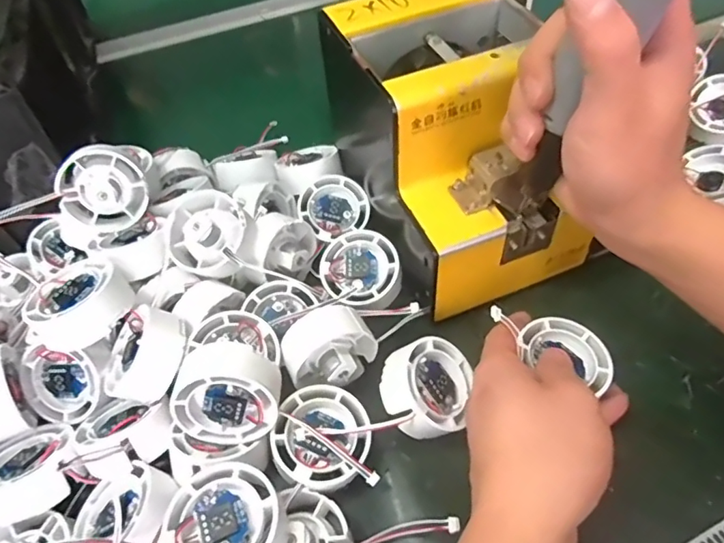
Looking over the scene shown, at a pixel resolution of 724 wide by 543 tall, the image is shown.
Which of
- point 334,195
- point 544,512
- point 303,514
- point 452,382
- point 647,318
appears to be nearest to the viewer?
point 544,512

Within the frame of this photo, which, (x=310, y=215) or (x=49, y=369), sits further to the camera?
(x=310, y=215)

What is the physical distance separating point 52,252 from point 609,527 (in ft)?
1.330

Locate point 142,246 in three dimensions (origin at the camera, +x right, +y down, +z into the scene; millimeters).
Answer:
(-142, -16, 337)

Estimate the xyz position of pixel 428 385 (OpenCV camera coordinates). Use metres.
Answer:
(0.038, 0.064, 0.293)

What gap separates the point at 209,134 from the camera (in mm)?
1482

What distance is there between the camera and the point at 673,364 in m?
0.329

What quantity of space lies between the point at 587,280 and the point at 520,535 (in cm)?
20.7

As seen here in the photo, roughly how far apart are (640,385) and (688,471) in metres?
0.053

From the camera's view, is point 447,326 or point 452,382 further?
point 447,326

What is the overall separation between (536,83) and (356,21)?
149mm

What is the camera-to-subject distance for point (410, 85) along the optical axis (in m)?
0.289

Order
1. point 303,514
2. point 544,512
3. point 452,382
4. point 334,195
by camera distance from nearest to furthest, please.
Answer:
point 544,512 → point 303,514 → point 452,382 → point 334,195

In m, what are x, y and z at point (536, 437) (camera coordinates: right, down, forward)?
(0.075, 0.071, 0.222)

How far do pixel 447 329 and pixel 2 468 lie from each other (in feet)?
0.898

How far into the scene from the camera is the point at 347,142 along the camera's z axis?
431mm

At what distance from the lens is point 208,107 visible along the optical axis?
56.53 inches

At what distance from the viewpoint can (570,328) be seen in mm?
310

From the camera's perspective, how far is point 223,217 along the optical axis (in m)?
0.346

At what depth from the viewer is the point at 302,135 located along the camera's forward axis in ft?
4.873

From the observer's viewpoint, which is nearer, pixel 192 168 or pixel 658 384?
pixel 658 384

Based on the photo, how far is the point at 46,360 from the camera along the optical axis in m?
0.315

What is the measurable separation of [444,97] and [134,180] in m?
0.212
